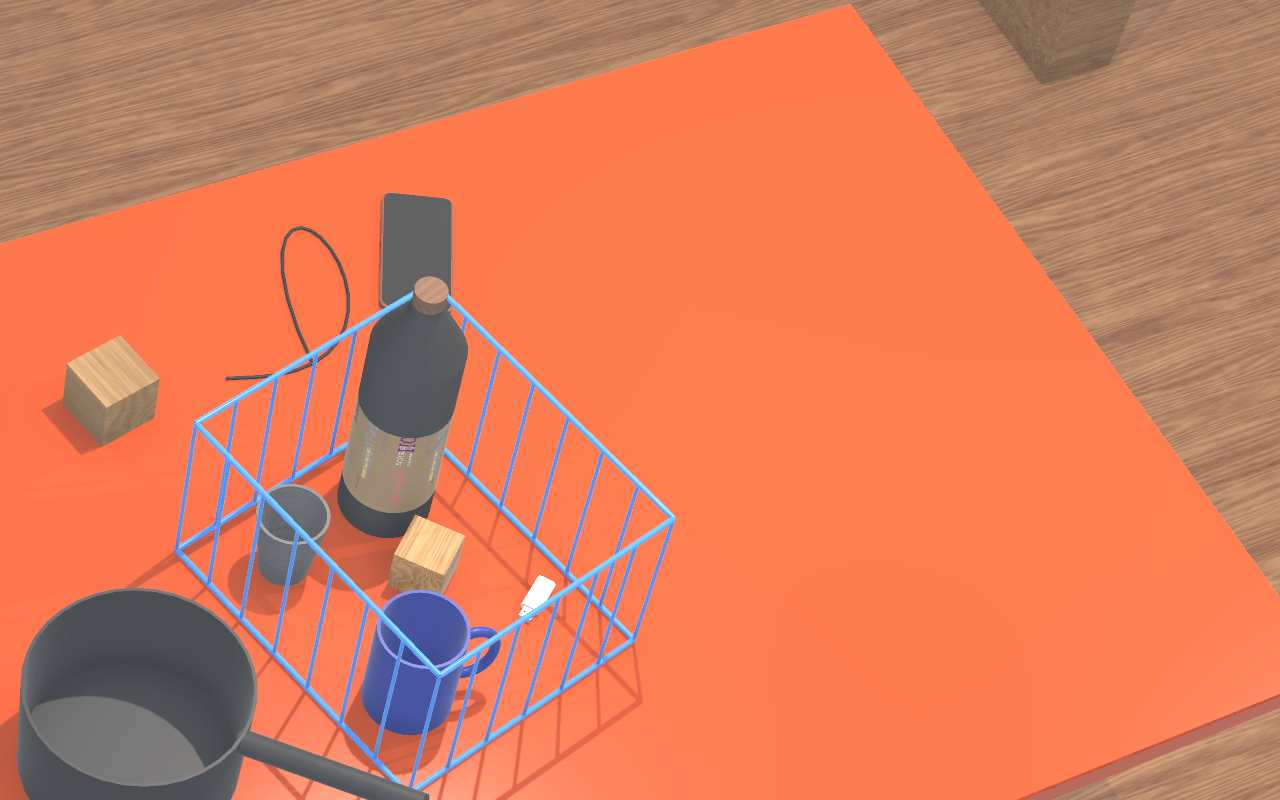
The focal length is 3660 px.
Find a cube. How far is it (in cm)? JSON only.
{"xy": [110, 390], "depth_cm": 335.3}
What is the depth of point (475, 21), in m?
4.94
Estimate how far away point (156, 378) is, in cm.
337.1
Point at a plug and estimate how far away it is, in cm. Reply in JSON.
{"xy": [536, 595], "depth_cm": 336.6}
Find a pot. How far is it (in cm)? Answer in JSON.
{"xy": [152, 707], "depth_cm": 322.2}
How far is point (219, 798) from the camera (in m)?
3.14
